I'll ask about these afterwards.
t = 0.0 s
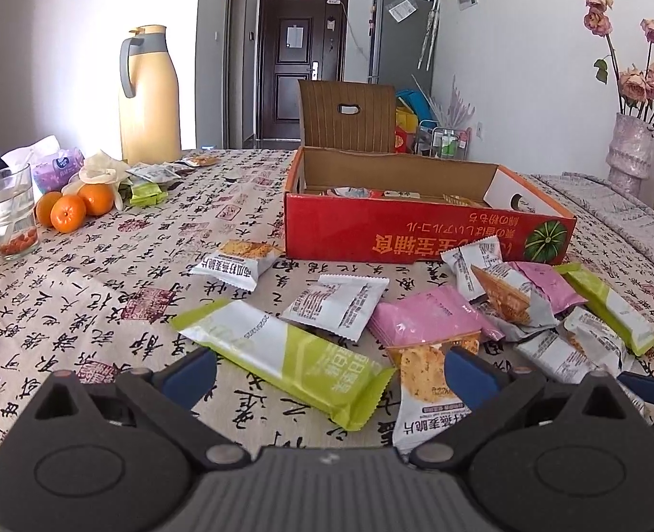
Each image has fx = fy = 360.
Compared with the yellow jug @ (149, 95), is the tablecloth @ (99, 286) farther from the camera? Nope
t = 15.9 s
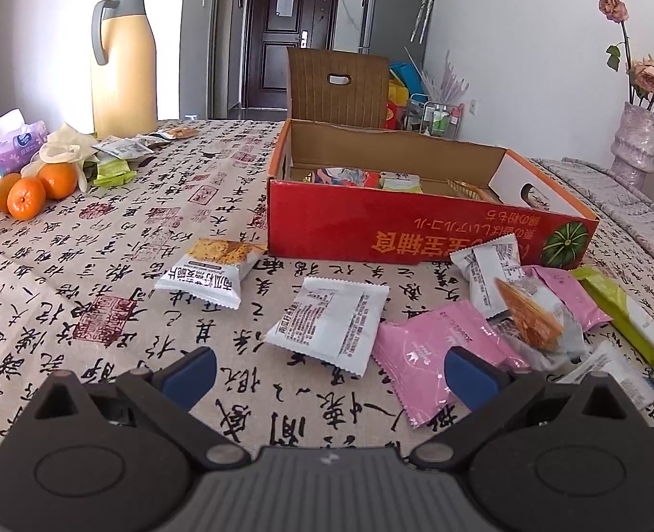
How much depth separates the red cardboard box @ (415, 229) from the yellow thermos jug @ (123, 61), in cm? 21.2
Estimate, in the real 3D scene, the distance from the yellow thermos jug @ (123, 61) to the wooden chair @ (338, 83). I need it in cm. 84.2
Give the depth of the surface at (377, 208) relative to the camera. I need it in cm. 27.4
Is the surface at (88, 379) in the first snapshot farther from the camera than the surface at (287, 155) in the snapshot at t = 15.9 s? Nope
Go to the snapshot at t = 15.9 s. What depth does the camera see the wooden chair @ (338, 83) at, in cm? 117.4
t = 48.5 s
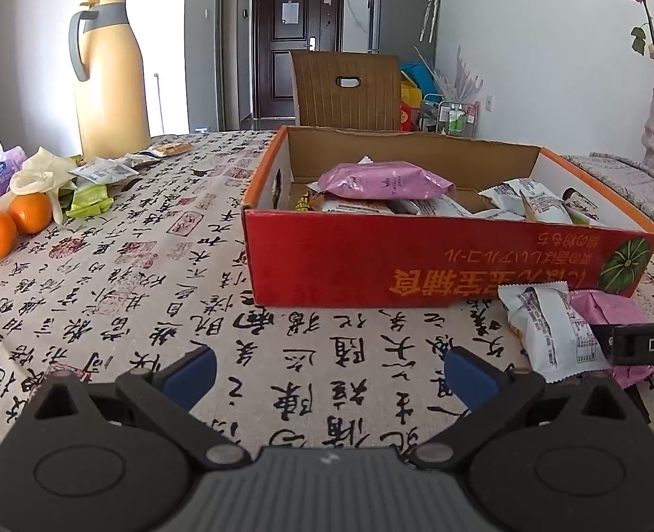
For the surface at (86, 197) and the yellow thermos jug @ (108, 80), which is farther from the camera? yellow thermos jug @ (108, 80)
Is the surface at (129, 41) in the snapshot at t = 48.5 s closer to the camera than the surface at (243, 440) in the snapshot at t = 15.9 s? Nope
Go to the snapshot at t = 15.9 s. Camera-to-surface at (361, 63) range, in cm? 117.6
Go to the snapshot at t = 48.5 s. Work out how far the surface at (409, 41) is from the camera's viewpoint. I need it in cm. 255.2
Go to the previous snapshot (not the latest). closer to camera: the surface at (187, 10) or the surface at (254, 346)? surface at (254, 346)
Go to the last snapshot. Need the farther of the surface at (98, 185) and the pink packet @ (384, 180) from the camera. surface at (98, 185)
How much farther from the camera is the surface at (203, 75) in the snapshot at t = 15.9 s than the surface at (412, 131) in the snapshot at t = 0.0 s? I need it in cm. 40.9
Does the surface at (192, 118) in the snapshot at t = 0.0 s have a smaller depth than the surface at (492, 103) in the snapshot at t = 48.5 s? Nope
